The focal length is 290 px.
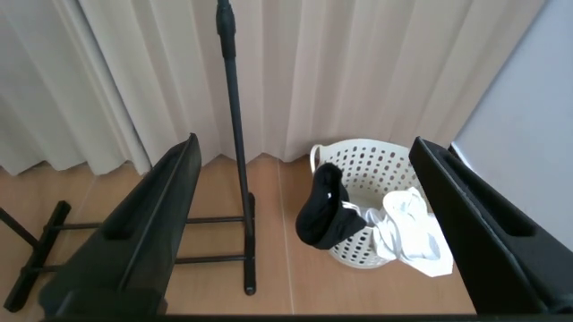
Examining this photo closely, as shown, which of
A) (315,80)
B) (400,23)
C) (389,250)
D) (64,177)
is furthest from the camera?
(64,177)

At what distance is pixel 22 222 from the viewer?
1.15m

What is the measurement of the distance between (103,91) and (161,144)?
319mm

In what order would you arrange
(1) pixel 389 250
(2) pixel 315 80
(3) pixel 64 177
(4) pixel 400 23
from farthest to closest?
(3) pixel 64 177 > (2) pixel 315 80 > (4) pixel 400 23 > (1) pixel 389 250

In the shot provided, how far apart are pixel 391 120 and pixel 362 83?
27.0 cm

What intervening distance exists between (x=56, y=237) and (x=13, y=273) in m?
0.16

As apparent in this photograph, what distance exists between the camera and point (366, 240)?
2.874 ft

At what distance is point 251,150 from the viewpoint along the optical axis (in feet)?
4.41

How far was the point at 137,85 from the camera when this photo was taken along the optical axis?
1.02m

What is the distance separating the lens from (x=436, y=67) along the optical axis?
1.09 m

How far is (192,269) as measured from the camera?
1.05 metres

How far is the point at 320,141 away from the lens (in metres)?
1.33

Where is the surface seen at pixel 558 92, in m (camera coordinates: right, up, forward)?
(0.865, 0.221, 0.906)

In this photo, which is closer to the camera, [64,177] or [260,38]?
[260,38]

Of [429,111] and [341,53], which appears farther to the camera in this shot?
[429,111]

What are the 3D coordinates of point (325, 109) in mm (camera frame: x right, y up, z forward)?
(168, 218, 1204)

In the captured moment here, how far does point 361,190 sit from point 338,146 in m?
0.29

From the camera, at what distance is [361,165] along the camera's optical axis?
115.0 centimetres

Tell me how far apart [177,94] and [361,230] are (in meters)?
0.78

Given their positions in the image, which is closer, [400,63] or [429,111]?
[400,63]

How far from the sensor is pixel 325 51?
1.03 meters

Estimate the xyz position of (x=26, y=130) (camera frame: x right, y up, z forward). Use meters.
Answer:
(-1.051, 0.131, 1.165)

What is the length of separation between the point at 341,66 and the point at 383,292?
821mm
